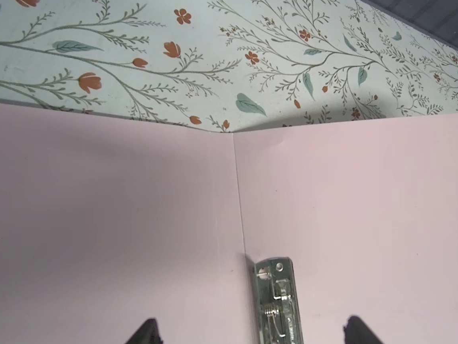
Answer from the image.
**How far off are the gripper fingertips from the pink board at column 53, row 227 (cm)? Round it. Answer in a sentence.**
The pink board at column 53, row 227 is 14 cm away.

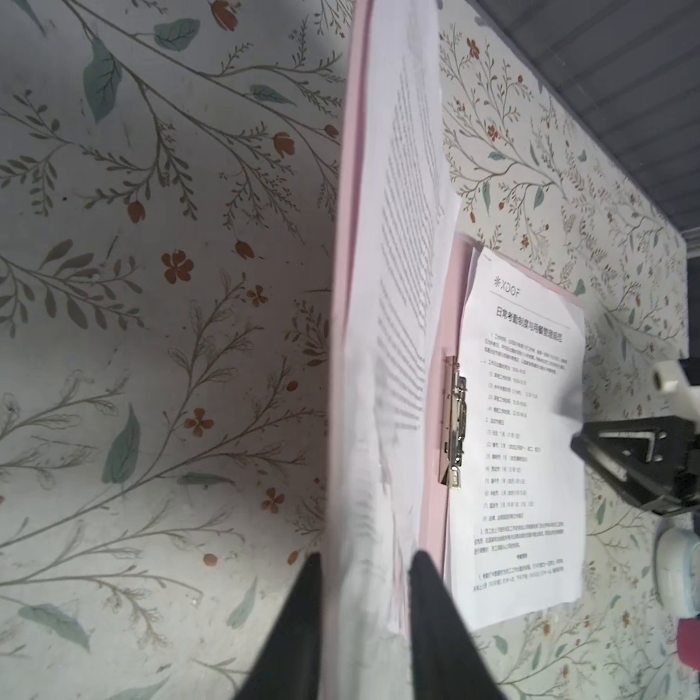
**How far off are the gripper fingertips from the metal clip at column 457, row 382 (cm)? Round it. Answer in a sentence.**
The metal clip is 24 cm away.

